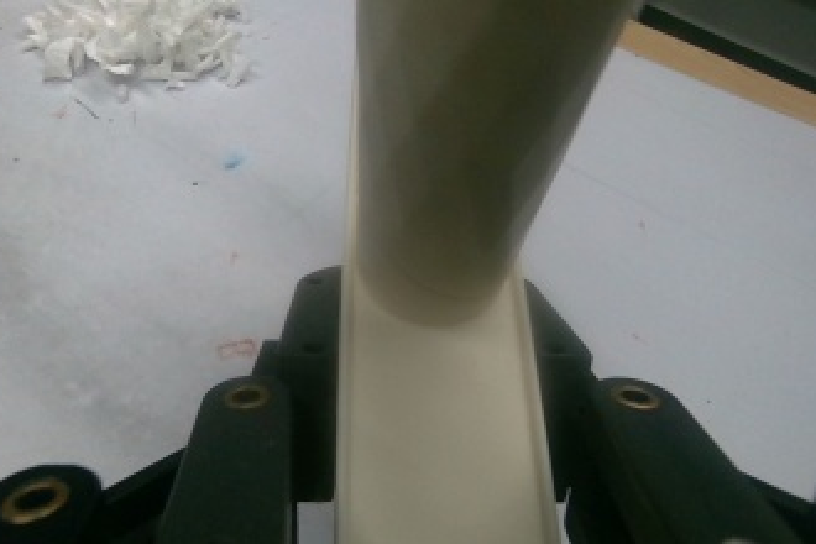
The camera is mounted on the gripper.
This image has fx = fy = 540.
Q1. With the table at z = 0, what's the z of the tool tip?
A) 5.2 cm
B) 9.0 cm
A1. B) 9.0 cm

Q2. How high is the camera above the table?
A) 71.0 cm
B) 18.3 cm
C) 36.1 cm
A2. B) 18.3 cm

